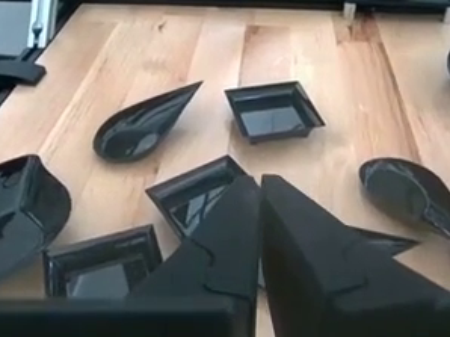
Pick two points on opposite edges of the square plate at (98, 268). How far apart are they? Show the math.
Real span ~ 6.2 cm
Edges: (46, 284), (160, 254)
Span in the image = sqrt((160 - 46)**2 + (284 - 254)**2) = 118 px
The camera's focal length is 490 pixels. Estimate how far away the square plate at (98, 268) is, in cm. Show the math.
Distance = focal length * real span / span in the image = 490 * 6.2 / 118 = 25.7 cm
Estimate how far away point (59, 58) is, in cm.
47.2
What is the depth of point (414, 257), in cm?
28.0
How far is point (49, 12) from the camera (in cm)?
50.2
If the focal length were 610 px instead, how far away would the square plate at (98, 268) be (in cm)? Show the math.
Distance = focal length * real span / span in the image = 610 * 6.2 / 118 = 32.1 cm
